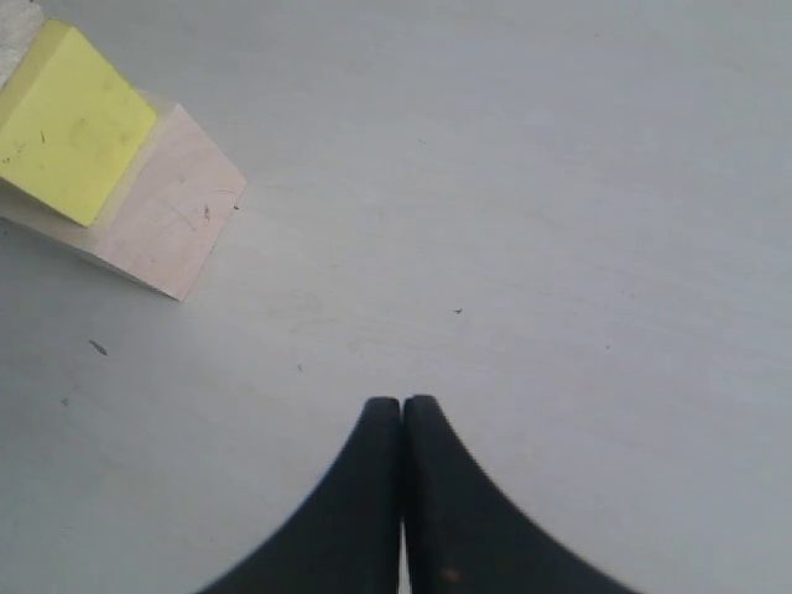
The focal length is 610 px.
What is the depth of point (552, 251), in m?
0.310
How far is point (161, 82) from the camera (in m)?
0.388
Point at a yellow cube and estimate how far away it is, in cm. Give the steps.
Pixel: (76, 123)
Endpoints: (25, 191), (106, 61)
Apparent size = √((106 - 25)² + (191 - 61)²) = 153 px
Physical size ≈ 6.0 cm
Distance = focal length × physical size / apparent size = 610 × 6.0 / 153 = 23.9 cm
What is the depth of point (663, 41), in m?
0.337
